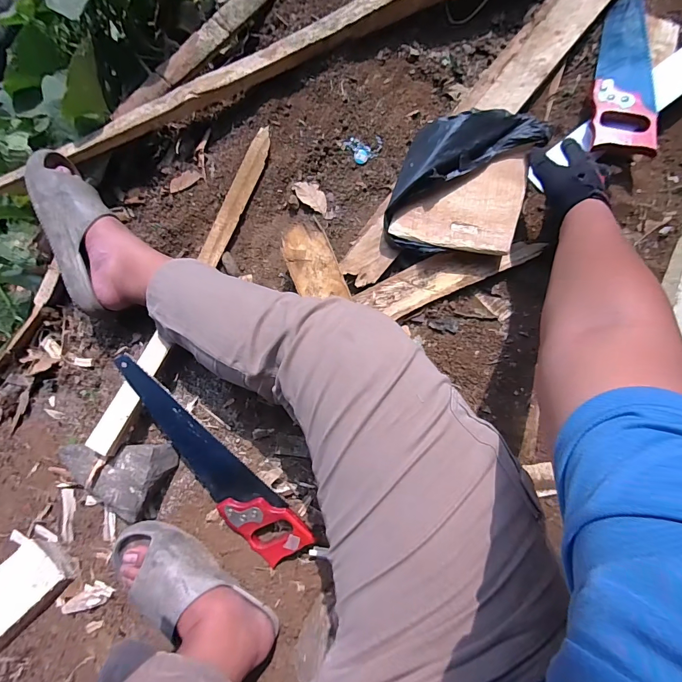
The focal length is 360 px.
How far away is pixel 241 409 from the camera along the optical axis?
607mm

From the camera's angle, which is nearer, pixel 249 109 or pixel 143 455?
pixel 143 455

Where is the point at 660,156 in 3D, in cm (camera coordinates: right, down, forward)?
(54.9, -31.7, 62.4)

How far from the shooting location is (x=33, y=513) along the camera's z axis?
672mm

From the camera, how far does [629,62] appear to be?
24.48 inches

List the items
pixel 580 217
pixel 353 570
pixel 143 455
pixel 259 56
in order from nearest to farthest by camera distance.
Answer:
pixel 353 570
pixel 580 217
pixel 143 455
pixel 259 56

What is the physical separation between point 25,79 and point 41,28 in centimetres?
10.6

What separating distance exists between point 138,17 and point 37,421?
85.4 centimetres

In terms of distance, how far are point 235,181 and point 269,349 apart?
37.2cm

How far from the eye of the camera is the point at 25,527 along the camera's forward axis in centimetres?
68.0

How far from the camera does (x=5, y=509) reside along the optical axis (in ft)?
2.34

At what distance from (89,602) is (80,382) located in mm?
381

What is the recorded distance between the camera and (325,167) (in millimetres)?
645

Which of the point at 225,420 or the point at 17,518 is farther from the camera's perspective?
the point at 17,518

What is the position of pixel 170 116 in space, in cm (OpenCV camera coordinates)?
(-31.0, -40.9, 66.3)

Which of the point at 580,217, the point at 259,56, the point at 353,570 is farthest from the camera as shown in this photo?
the point at 259,56

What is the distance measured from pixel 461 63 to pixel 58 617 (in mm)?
1249

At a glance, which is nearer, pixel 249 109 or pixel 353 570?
pixel 353 570

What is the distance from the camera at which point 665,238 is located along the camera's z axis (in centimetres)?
60.1

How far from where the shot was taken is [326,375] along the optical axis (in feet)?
1.28

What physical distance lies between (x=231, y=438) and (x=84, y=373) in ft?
1.06

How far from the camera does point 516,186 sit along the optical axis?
0.56 meters

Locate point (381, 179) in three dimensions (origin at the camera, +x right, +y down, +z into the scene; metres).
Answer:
(0.071, -0.285, 0.641)
